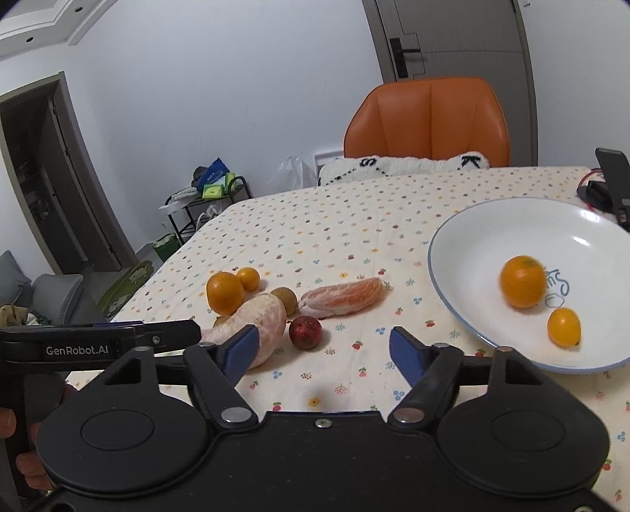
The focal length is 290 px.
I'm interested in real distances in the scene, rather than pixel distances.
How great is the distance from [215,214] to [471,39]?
1880 millimetres

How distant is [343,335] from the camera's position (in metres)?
0.22

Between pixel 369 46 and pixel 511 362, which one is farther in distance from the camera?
pixel 369 46

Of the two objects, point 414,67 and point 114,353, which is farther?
point 414,67

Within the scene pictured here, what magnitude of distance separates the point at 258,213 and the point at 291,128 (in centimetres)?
137.0

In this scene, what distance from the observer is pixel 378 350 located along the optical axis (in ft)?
0.65

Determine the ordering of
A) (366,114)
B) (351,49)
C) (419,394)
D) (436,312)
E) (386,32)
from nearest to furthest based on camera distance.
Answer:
(419,394) < (436,312) < (366,114) < (386,32) < (351,49)

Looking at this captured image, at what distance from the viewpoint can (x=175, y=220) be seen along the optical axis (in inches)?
77.64

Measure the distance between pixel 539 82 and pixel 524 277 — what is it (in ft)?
5.43

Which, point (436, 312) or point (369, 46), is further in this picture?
point (369, 46)

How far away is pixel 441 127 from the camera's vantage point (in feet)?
2.24

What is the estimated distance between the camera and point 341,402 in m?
0.17

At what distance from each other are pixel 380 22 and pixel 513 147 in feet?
3.38

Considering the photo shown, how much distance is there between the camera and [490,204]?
0.828ft

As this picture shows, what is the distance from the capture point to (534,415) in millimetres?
47

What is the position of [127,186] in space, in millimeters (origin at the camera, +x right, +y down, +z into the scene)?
(-1753, -658, 2143)

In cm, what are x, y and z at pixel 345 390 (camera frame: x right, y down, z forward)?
(1.4, 8.5, 17.8)

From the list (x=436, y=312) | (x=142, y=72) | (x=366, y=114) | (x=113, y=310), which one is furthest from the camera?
(x=113, y=310)

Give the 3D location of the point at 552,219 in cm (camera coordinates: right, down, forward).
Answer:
(22.5, -4.0, 22.3)

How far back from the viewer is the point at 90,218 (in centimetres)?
209.8

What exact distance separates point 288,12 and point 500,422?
6.107ft

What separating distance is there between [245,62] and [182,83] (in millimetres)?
497

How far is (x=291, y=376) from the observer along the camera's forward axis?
0.20m
